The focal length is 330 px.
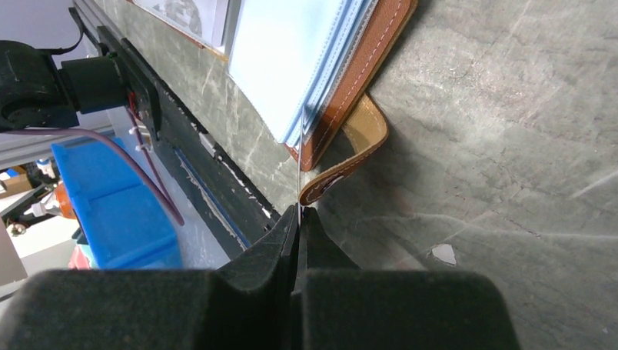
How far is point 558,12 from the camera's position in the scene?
0.074 meters

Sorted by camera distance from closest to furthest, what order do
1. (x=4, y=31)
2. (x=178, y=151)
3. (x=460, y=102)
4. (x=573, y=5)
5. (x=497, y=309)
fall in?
(x=497, y=309)
(x=573, y=5)
(x=460, y=102)
(x=178, y=151)
(x=4, y=31)

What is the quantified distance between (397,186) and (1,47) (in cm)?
41.9

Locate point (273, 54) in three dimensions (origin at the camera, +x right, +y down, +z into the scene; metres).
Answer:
(-0.016, -0.055, 0.151)

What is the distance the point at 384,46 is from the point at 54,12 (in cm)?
70.4

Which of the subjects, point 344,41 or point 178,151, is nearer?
point 344,41

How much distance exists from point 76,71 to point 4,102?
75 millimetres

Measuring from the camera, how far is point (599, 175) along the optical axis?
79 mm

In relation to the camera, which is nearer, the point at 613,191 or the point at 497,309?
the point at 497,309

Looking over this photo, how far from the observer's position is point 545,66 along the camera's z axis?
8.0 cm

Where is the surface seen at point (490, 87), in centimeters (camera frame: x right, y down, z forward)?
(5.1, -2.5, 9.2)

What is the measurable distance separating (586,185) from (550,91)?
25mm

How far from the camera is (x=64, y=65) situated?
0.372 m

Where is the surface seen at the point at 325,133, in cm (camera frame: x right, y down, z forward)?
(0.7, -1.8, 14.8)

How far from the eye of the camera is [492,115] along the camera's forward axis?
3.69 inches

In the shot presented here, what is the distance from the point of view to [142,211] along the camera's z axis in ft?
1.848

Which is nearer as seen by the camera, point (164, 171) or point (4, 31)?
point (164, 171)

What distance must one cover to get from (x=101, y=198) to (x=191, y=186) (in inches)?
11.92

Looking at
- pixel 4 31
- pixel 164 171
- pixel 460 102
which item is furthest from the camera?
pixel 4 31

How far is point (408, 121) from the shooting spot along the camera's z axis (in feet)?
0.385

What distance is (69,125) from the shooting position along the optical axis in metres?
0.387

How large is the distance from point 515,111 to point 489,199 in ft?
0.094

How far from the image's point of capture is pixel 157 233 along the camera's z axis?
0.541m
